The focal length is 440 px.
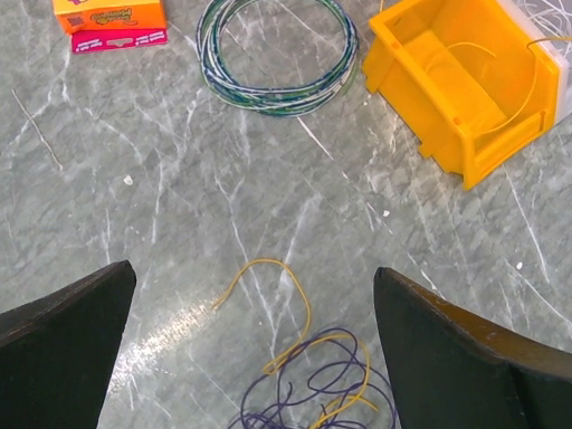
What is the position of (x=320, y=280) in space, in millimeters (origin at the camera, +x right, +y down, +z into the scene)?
(32, 64, 419)

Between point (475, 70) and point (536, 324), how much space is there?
270mm

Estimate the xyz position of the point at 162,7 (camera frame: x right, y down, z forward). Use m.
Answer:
(-0.128, -0.215, 0.450)

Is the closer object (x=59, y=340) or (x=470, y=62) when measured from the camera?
(x=59, y=340)

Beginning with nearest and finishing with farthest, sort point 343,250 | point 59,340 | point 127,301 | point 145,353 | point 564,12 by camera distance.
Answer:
point 59,340 → point 127,301 → point 145,353 → point 343,250 → point 564,12

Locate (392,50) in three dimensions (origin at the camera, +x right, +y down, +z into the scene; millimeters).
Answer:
(96, -148, 400)

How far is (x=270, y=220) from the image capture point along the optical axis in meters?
0.429

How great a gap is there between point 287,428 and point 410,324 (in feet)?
1.025

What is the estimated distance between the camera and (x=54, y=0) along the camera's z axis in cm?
42.3

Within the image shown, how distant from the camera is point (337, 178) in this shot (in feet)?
1.468

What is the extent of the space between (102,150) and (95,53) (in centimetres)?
11.1

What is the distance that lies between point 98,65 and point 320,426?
1.377 feet

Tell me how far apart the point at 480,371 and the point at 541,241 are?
17.23 inches

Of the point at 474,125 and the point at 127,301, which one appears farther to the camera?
the point at 474,125

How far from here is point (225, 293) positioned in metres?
0.407

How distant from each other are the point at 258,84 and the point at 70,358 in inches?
15.82

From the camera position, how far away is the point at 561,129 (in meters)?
0.486

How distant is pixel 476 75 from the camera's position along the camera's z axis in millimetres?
484

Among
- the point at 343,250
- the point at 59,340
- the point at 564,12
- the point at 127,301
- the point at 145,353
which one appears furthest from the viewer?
the point at 564,12

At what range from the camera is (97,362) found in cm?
11.8

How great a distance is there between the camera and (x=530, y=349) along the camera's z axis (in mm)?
82

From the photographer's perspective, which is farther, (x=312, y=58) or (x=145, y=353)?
(x=312, y=58)

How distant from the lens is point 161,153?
0.436m
